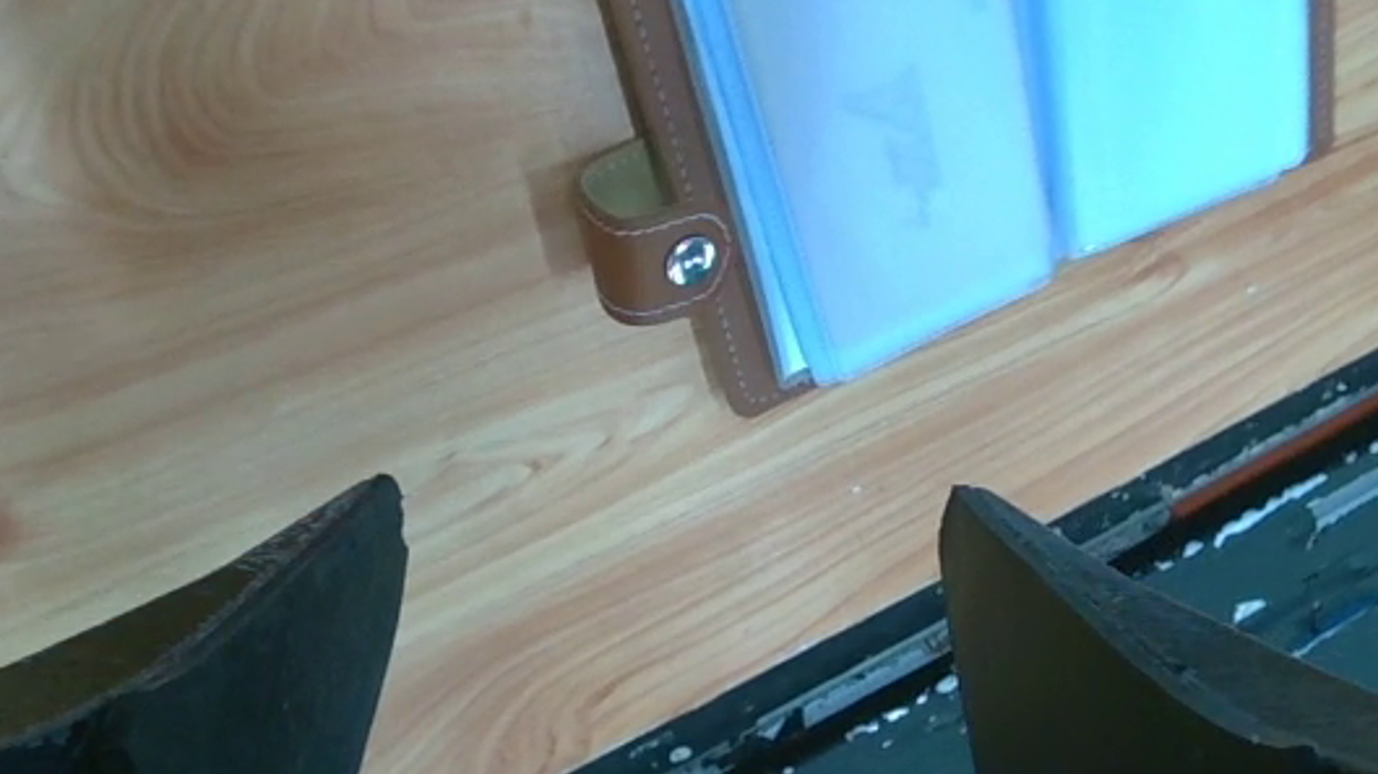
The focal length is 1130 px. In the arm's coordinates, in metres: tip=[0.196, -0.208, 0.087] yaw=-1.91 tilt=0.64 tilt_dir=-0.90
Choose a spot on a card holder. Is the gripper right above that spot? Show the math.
Card holder: pixel (972, 3)
Spot straight below the gripper: (526, 337)
Offset right in the picture ≈ 0.083 m
Offset up in the picture ≈ 0.061 m
Picture right, in the arm's axes = (cos(yaw), sin(yaw)) = (cos(-1.91), sin(-1.91)) = (-0.333, -0.943)
Picture up, in the arm's axes = (-sin(yaw), cos(yaw)) = (0.943, -0.333)
Move = offset right × picture right + offset up × picture up = 0.083 × (-0.333, -0.943) + 0.061 × (0.943, -0.333) = (0.030, -0.099) m
New position = tip + move = (0.196, -0.208) + (0.030, -0.099) = (0.226, -0.307) m
Distance to move = √(0.030² + (-0.099)²) = 0.103 m
Lined up (within 0.02 m)? 0.103 ≥ 0.02, so no
